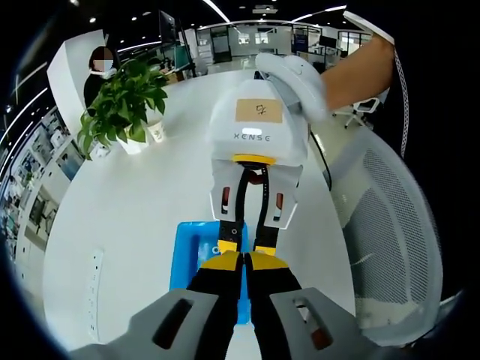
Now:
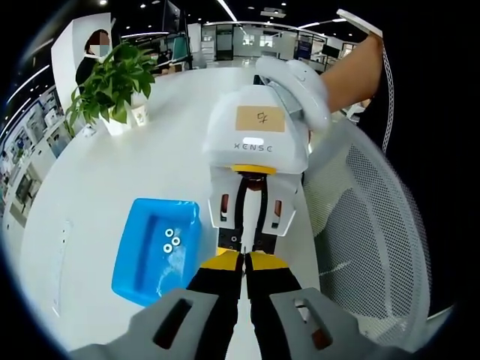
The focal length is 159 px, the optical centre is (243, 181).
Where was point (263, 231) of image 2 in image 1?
moved
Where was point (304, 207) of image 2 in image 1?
[333, 209]
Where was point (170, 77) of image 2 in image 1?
[175, 87]
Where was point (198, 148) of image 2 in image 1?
hidden
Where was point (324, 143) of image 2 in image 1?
[345, 150]
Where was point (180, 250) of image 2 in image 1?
hidden
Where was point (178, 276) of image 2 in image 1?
hidden
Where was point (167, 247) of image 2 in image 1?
hidden
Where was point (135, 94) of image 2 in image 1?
[149, 111]
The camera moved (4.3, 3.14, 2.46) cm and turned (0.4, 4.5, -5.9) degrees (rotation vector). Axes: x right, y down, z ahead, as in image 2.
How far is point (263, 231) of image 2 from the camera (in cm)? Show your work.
Match in image 1: it moved, so can't triangulate
Estimated depth: about 14.4 cm
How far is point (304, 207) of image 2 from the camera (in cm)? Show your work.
Match in image 1: (333, 209)
Lens distortion: too large to triangulate
Estimated depth: about 28.9 cm
